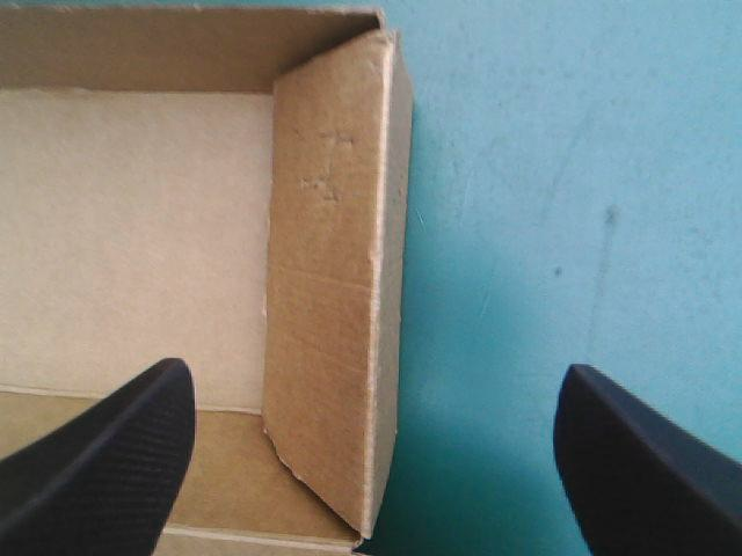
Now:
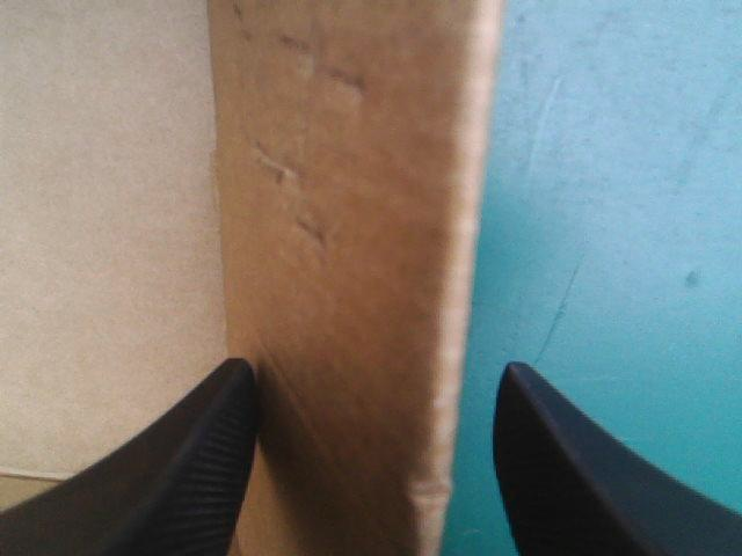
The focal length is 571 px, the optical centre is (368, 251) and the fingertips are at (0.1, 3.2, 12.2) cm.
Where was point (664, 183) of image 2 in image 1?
[535, 220]
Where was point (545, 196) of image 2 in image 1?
[472, 228]
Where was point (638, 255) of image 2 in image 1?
[525, 259]
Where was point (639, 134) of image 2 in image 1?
[517, 195]
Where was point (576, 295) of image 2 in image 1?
[495, 284]
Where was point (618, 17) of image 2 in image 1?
[500, 140]
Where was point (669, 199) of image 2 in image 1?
[539, 228]
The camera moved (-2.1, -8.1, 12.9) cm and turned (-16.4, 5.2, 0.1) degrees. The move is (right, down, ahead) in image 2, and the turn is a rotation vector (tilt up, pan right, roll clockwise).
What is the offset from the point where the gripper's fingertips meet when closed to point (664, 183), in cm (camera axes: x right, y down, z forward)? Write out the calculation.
In image 1: (535, 220)
Lens distortion: small
With the camera's turn undone = (535, 220) rotated by (16.4, -5.2, -0.1) degrees = (488, 51)
Parallax in x = 488 - 664 = -176 px
Pixels from centre = 488 - 368 = 120 px
Depth = (focal length × move right - pixels from centre × move ahead) / parallax = (571 × (-2.1) - 120 × 12.9) / (-176) = (-1199.1 - 1548) / (-176) = -2747.1 / (-176) = 15.6 cm
Right of the camera = (x - centre x) × depth / focal length = (664 - 368) × 15.6 / 571 = 8.1 cm
Down from the camera = (y - centre y) × depth / focal length = (183 - 251) × 15.6 / 571 = -1.9 cm
From the fingertips = (right, down, depth) - fingertips = (8.1, -1.9, 15.6) - (0.1, 3.2, 12.2) = (8.0, -5.1, 3.4) cm
Is that point where the fingertips would close? no
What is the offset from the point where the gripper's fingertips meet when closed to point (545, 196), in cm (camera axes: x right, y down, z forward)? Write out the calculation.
In image 1: (472, 228)
Lens distortion: small
With the camera's turn undone = (472, 228) rotated by (16.4, -5.2, -0.1) degrees = (423, 59)
Parallax in y = 59 - 196 = -137 px
Pixels from centre = 59 - 251 = -192 px
Depth = (focal length × move down - pixels from centre × move ahead) / parallax = (571 × (-8.1) - (-192) × 12.9) / (-137) = (-4625.1 - (-2476.8)) / (-137) = -2148.3 / (-137) = 15.7 cm
Right of the camera = (x - centre x) × depth / focal length = (545 - 368) × 15.7 / 571 = 4.9 cm
Down from the camera = (y - centre y) × depth / focal length = (196 - 251) × 15.7 / 571 = -1.5 cm
From the fingertips = (right, down, depth) - fingertips = (4.9, -1.5, 15.7) - (0.1, 3.2, 12.2) = (4.8, -4.7, 3.5) cm
Is that point where the fingertips would close? no
